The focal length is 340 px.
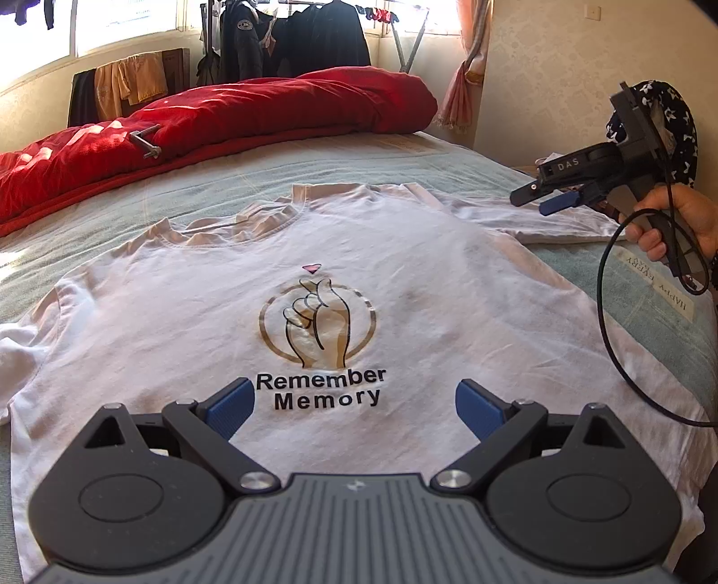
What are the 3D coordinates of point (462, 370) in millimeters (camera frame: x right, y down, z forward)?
(65, 41, 194)

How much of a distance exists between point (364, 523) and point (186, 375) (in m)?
0.167

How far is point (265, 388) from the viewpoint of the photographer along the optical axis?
0.179 m

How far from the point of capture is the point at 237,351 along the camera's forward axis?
0.648 ft

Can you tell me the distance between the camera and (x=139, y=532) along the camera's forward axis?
1.47 inches

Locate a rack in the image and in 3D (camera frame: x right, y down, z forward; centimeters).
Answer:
[397,39], at (31.5, -197.9, 192.1)

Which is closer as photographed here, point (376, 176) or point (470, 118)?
point (376, 176)

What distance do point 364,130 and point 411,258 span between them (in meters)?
0.635

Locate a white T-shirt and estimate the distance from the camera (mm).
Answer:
(188, 324), 213 mm

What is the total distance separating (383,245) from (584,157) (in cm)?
21.0

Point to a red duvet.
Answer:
(215,121)

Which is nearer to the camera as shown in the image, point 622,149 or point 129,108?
point 622,149

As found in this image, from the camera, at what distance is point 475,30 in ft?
4.412

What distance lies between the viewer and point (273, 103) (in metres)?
0.610

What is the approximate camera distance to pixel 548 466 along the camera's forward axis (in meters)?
0.056

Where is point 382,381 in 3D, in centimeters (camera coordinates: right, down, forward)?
(1.5, 4.4, 18.7)

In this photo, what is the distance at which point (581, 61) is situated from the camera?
3.233 ft

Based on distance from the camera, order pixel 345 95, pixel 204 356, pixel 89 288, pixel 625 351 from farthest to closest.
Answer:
1. pixel 345 95
2. pixel 89 288
3. pixel 625 351
4. pixel 204 356

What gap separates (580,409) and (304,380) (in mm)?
175

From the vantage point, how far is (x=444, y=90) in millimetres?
1849

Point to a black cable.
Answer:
(600, 305)
